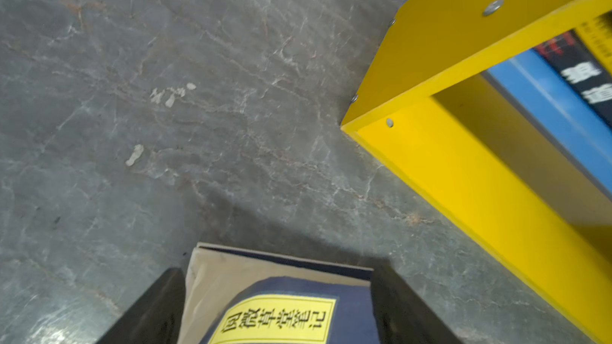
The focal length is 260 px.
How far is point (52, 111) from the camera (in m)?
0.183
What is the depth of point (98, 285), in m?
0.169
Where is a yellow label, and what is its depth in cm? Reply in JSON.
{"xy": [272, 318], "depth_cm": 16.5}
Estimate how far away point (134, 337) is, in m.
0.064
